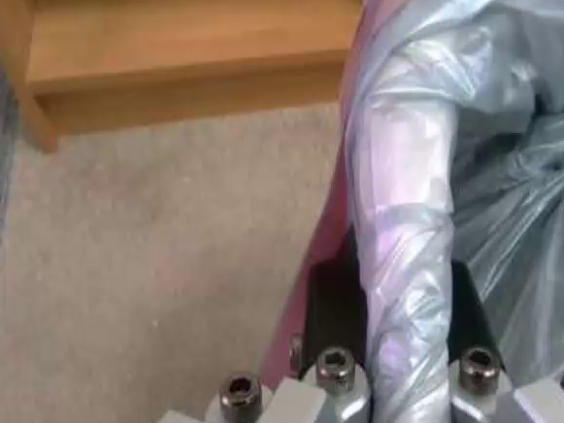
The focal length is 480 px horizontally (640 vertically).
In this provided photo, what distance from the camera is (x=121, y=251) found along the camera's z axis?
46.1 cm

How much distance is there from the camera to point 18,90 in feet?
1.507

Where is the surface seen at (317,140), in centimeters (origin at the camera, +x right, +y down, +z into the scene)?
(4.0, -5.8, 51.8)

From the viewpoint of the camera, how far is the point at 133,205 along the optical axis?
48.3 cm

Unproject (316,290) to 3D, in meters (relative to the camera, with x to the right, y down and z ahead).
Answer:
(0.009, 0.015, 0.122)

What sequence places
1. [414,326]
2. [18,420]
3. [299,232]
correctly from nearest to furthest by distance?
[414,326] < [18,420] < [299,232]

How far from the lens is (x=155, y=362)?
41.6 cm

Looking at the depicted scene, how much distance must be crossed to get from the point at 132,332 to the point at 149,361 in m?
0.026

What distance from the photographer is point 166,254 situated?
1.510 feet

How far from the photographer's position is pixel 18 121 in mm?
526

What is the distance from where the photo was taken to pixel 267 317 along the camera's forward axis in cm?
43.4

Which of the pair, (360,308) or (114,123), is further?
(114,123)

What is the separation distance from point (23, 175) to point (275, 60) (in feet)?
0.855

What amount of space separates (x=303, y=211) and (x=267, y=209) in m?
0.036

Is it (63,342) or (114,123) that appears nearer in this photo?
(63,342)

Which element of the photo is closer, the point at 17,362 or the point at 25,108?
the point at 17,362

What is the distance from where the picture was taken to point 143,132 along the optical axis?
0.519 metres

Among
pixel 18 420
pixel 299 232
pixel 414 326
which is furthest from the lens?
pixel 299 232

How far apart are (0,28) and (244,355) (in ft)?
0.931

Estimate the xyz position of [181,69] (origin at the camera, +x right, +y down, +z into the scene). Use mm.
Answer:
(-95, -102, 474)

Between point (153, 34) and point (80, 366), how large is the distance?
0.803ft

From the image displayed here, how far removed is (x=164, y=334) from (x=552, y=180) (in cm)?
33.9

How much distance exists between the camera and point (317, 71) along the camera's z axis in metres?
0.508
